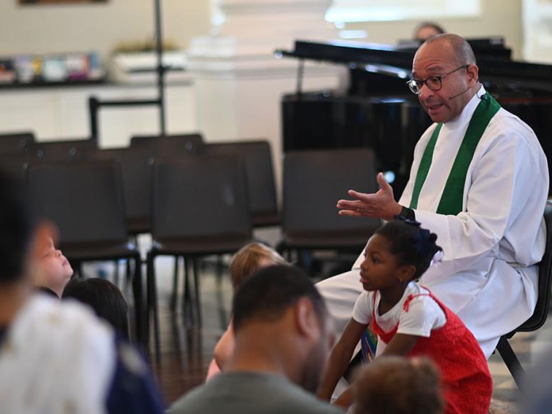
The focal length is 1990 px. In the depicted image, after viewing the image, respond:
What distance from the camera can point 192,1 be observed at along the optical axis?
873 inches

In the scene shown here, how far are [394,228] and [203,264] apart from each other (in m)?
8.53

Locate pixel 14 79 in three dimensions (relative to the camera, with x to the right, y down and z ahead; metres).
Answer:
(-2.74, -1.33, 20.83)

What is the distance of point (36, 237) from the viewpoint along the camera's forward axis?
8.23 ft

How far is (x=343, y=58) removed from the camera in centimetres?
1157

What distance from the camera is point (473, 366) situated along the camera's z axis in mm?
5470

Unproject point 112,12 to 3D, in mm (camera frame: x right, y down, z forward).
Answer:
(-1789, -2128, 21759)

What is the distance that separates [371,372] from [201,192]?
6787mm

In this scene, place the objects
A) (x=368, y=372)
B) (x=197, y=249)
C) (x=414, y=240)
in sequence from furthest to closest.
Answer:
(x=197, y=249)
(x=414, y=240)
(x=368, y=372)

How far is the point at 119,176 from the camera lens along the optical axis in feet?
32.2

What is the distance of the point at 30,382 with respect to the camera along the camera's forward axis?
239cm

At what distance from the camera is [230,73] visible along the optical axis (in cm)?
1394

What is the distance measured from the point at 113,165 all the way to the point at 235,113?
425 cm

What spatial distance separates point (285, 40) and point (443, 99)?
24.5 ft

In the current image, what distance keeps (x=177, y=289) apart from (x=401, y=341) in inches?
260

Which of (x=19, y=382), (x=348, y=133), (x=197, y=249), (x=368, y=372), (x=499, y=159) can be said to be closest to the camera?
(x=19, y=382)

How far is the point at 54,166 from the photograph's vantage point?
388 inches

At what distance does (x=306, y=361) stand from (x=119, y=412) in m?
0.72

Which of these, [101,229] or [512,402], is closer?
[512,402]

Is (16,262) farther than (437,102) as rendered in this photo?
No

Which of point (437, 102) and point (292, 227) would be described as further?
point (292, 227)

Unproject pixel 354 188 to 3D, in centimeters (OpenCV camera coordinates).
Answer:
(40, -10, 1021)

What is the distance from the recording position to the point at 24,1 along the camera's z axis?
846 inches
